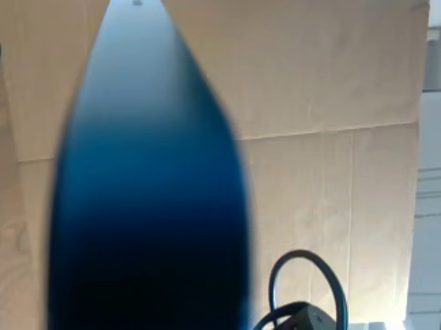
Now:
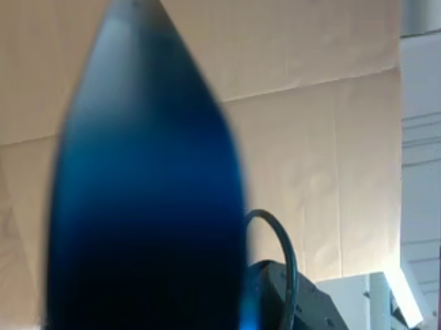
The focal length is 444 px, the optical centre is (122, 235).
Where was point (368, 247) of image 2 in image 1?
[374, 296]
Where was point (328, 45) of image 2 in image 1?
[351, 95]
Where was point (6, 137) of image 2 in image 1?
[27, 154]
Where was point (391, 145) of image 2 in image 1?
[405, 197]
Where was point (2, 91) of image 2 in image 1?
[29, 109]
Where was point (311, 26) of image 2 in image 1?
[335, 75]
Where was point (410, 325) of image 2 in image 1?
out of view
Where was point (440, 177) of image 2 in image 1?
out of view
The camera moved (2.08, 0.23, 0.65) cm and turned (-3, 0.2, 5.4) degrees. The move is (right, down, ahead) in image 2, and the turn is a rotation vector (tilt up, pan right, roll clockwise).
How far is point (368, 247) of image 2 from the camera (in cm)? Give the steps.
Match in image 1: (374, 296)
Lens distortion: small
Corrected for the turn = (374, 296) rotated by (3, -0.2, -5.4) degrees = (374, 249)
Parallax in x = 374 - 368 = 6 px, too small to triangulate
Depth by eye ≈ 90.7 cm
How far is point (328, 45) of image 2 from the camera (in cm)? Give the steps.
Match in image 1: (351, 95)
Lens distortion: small
Corrected for the turn = (351, 95) rotated by (3, -0.2, -5.4) degrees = (338, 48)
Parallax in x = 338 - 328 = 10 px
Pixels from centre = 338 - 122 = 216 px
Depth = (focal length × move right - pixels from centre × move ahead) / parallax = (444 × 2.08 - 216 × 0.65) / 10 = (923.52 - 140.4) / 10 = 783.12 / 10 = 78.3 cm
